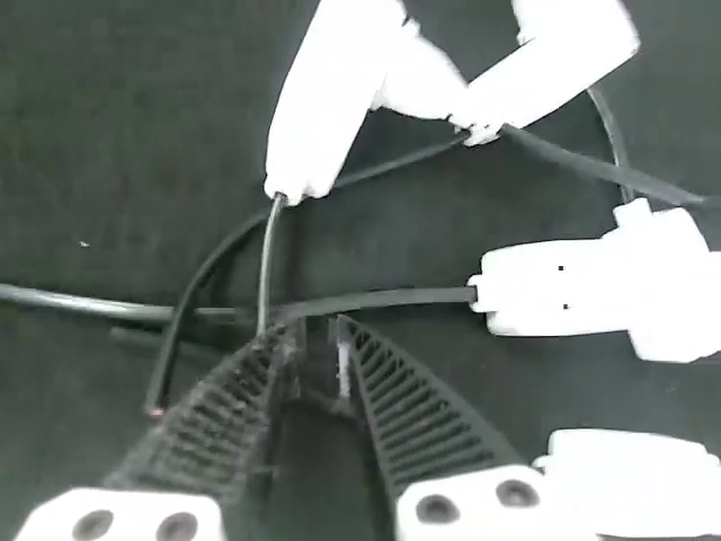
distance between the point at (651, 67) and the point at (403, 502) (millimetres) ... 208
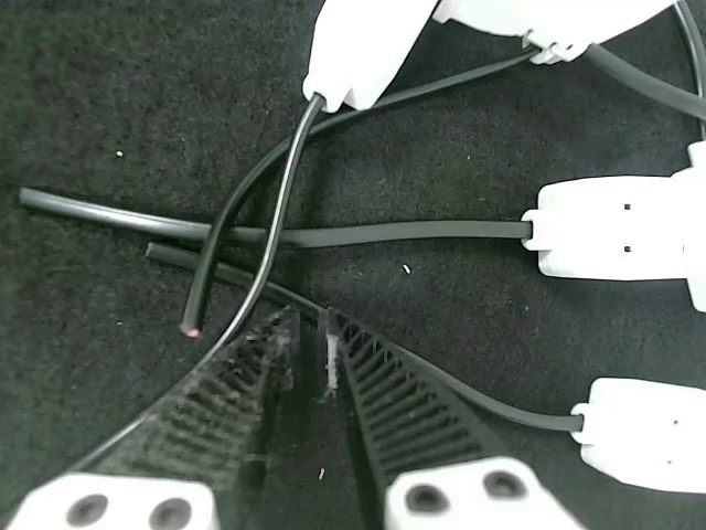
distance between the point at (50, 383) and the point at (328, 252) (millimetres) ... 73
